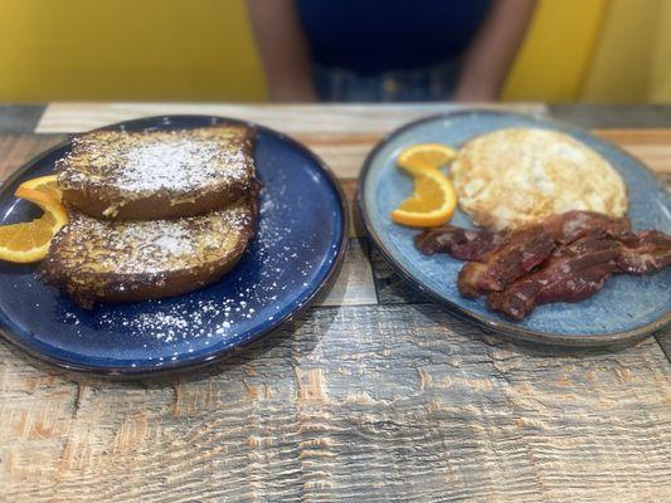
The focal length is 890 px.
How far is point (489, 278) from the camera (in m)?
0.631
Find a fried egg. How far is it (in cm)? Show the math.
Location: (533, 179)
Edges: (451, 175), (623, 182)
Size in the image = sqrt((623 - 451)**2 + (182 - 175)**2) = 172 px
True size ~ 14.0 cm
Depth = focal length * true size / size in the image = 890 * 14.0 / 172 = 72.4 cm
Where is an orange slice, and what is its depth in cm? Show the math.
Location: (427, 201)
Edges: (403, 224), (450, 181)
Size in the image = sqrt((450 - 403)**2 + (224 - 181)**2) = 64 px
True size ~ 5.0 cm
Depth = focal length * true size / size in the image = 890 * 5.0 / 64 = 69.5 cm
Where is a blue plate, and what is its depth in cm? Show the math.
Location: (439, 269)
Edges: (361, 174), (669, 307)
Size in the image = sqrt((669 - 361)**2 + (307 - 174)**2) = 335 px
True size ~ 24.7 cm
Depth = focal length * true size / size in the image = 890 * 24.7 / 335 = 65.6 cm
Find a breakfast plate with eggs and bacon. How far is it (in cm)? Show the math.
Location: (523, 226)
Edges: (364, 166), (669, 282)
Size in the image = sqrt((669 - 364)**2 + (282 - 166)**2) = 326 px
True size ~ 25.0 cm
Depth = focal length * true size / size in the image = 890 * 25.0 / 326 = 68.3 cm
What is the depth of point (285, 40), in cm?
89.6
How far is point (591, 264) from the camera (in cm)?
64.9
